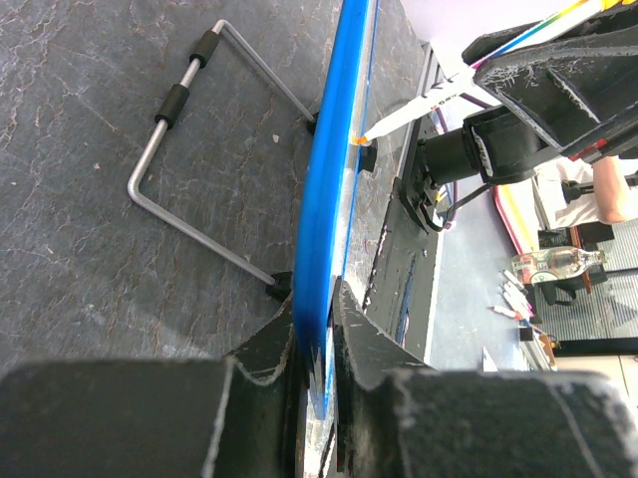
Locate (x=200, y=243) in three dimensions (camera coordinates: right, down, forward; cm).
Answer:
(-6.9, 0.2, 21.6)

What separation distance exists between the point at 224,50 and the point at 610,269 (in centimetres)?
299.5

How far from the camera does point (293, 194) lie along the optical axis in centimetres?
29.3

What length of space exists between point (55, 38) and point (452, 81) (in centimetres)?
18.9

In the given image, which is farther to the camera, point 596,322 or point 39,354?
point 596,322

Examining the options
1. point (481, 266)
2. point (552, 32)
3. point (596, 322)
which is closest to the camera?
point (552, 32)

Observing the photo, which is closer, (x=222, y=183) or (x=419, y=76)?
(x=222, y=183)

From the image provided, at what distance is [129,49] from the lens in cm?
20.4

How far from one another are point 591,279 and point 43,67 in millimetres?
3086

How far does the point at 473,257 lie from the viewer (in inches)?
25.13

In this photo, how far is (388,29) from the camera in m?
0.542

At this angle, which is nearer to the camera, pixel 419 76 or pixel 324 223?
pixel 324 223

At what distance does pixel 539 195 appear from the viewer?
1414mm

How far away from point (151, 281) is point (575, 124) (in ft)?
0.787

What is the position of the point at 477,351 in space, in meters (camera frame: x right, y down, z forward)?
(0.218, 0.160, 0.559)

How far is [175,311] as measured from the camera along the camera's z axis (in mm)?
196

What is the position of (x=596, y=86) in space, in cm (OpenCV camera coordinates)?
(14.1, -8.0, 20.1)

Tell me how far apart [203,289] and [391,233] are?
0.798ft

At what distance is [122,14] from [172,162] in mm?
82

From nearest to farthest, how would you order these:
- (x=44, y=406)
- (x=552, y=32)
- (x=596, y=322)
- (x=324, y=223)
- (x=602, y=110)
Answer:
(x=44, y=406), (x=324, y=223), (x=552, y=32), (x=602, y=110), (x=596, y=322)

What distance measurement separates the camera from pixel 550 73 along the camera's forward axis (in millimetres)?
191

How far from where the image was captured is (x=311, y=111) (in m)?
0.338

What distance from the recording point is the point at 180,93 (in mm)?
215
